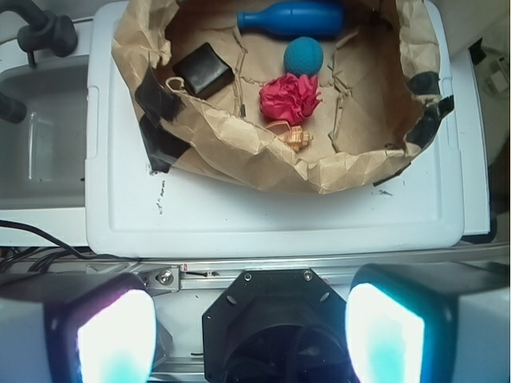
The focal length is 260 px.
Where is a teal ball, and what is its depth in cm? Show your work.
Position in the image: (303, 56)
Opposite edges: (283, 56), (322, 56)
Apparent size = 322 - 283 = 39 px
True size ≈ 3.8 cm
Depth = focal length × true size / apparent size = 260 × 3.8 / 39 = 25.3 cm
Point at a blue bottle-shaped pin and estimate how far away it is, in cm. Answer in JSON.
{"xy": [291, 19], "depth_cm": 25.9}
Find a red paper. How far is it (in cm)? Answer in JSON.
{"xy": [289, 97], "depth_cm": 25.2}
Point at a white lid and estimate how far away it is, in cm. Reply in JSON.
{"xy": [263, 219], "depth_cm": 27.5}
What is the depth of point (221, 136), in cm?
18.2
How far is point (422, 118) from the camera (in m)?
0.185
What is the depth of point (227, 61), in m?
0.286
